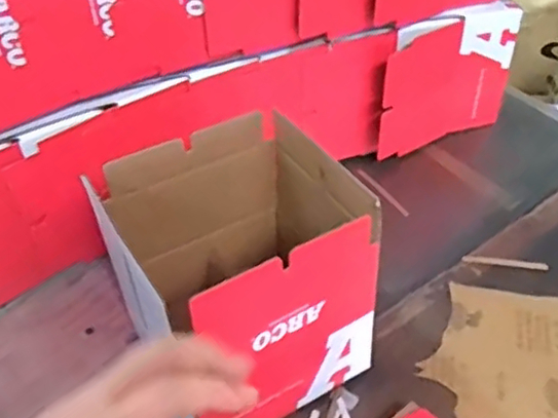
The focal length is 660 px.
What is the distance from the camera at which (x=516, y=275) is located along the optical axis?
723 mm

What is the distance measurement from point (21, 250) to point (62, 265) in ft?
0.18

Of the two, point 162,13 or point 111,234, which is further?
point 162,13

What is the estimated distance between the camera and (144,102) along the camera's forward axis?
690 mm

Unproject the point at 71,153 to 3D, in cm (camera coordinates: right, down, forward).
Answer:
(-20.6, -5.5, 67.2)

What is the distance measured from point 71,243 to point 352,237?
1.164 ft

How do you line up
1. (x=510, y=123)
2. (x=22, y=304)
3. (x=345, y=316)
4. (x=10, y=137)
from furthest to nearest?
(x=510, y=123)
(x=22, y=304)
(x=10, y=137)
(x=345, y=316)

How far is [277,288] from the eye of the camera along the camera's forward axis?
49.7 cm

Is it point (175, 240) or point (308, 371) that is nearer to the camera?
point (308, 371)

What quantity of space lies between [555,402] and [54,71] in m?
0.56

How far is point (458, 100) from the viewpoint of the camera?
0.86m

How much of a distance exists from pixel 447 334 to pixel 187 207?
293mm

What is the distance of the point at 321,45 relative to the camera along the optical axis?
28.83 inches

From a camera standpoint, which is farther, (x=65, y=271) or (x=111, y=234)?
(x=65, y=271)

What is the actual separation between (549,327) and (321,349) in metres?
0.26

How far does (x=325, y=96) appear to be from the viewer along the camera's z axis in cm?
78.3

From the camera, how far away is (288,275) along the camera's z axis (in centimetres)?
49.5

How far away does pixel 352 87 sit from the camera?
786 millimetres

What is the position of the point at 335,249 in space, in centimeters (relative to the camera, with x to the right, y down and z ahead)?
(4.3, 3.0, 50.1)

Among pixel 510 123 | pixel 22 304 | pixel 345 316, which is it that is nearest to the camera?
pixel 345 316

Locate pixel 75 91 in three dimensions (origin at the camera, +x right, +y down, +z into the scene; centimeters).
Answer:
(-19.2, -11.1, 64.1)

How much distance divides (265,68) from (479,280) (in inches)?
13.09

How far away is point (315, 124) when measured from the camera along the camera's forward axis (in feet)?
2.67
